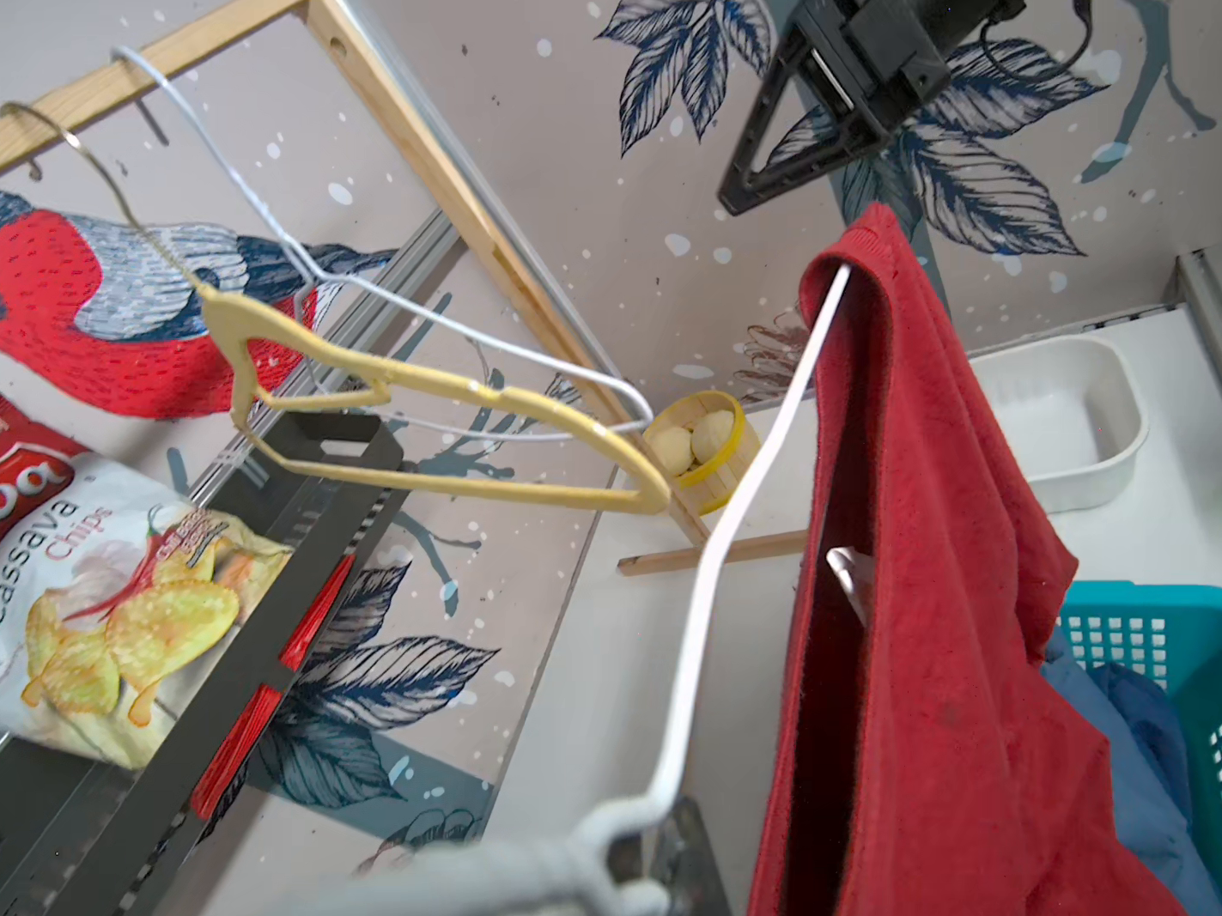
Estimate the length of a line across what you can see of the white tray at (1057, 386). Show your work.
Actual size ≈ 16.6 cm
Edges: (1037, 342), (1112, 497)
Size in pixels = √((1112 − 1037)² + (497 − 342)²) = 172 px
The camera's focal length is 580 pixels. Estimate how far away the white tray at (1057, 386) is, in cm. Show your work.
Distance = focal length × actual size ÷ size in pixels = 580 × 16.6 ÷ 172 = 56.0 cm
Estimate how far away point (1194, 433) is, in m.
0.508
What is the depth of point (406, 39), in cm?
66.3
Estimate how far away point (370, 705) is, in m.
0.627
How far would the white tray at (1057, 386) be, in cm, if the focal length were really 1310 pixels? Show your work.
Distance = focal length × actual size ÷ size in pixels = 1310 × 16.6 ÷ 172 = 126.4 cm
